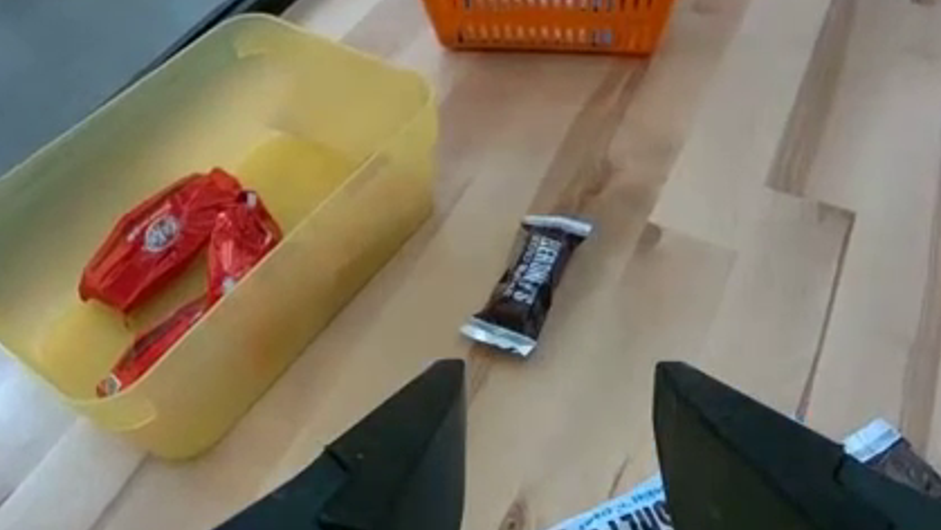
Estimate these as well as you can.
Q: Which of the two, the red candy bar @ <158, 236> or the yellow bin @ <272, 104>, is physically smaller?
A: red candy bar
Q: If the robot picked up the red candy bar, which horizontal direction would it need to carry it to reach the orange basket @ <591, 12>?
A: right
Q: Is the red candy bar located up or down from the yellow bin @ <272, 104>, as seen in the picture?
A: down
Q: Which vertical direction in the frame gets the orange basket @ <591, 12> over to the red candy bar?
A: down
Q: right or left: where does the orange basket @ <591, 12> have to go to get to the yellow bin @ <272, 104>?
A: left
